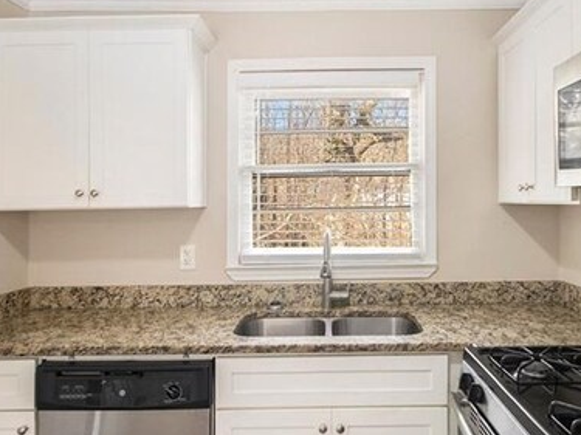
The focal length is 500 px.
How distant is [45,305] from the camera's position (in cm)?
245

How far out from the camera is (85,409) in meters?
1.78

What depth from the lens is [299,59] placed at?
2.35 m

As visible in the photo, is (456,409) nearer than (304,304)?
Yes

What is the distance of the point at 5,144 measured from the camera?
7.03 ft

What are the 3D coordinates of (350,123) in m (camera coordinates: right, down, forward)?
(0.30, -0.46, 2.42)

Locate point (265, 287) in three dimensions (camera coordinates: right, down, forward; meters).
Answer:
(-0.11, 0.33, 2.38)

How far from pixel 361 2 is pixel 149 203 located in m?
1.32

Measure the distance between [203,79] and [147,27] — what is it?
35cm

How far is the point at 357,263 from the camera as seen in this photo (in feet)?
7.71

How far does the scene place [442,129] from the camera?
2.32 metres

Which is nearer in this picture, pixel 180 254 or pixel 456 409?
pixel 456 409

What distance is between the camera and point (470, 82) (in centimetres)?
231

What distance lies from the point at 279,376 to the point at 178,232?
939mm

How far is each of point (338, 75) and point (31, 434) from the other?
187 cm

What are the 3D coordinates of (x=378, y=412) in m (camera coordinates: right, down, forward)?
(0.31, 0.68, 1.76)

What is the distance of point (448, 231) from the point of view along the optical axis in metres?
2.33

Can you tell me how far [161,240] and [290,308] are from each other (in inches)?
27.0

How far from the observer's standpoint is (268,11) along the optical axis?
2362mm

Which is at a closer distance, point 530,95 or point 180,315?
point 530,95

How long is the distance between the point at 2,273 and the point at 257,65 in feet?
4.76
